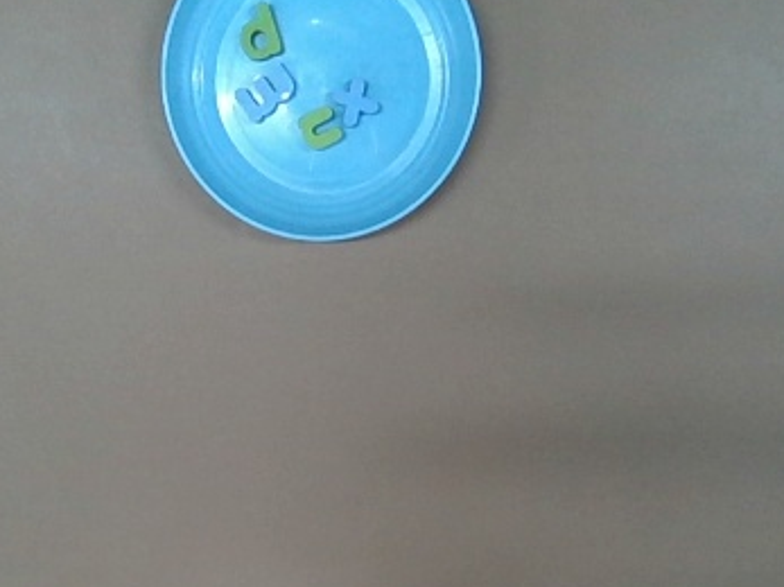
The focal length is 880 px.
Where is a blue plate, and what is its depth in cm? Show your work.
Position in the image: (319, 53)
Edges: (163, 72), (480, 72)
Span in pixels = 480 - 163 = 317 px
Physical span ≈ 19.8 cm
Distance = focal length * physical span / span in pixels = 880 * 19.8 / 317 = 55.0 cm
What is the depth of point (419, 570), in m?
0.647
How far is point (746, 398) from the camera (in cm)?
60.8
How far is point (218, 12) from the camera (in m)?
0.549
